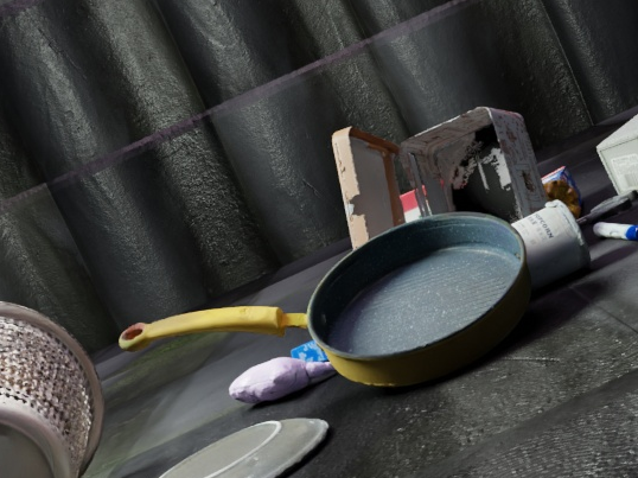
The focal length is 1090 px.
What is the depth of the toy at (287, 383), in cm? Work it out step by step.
Endpoints: (232, 398), (327, 361)
Actual size ≈ 10.2 cm
Apparent size = sqrt((327 - 232)^2 + (398 - 361)^2) = 102 px
Distance from the camera = focal length * actual size / apparent size = 1090 * 10.2 / 102 = 109.0 cm
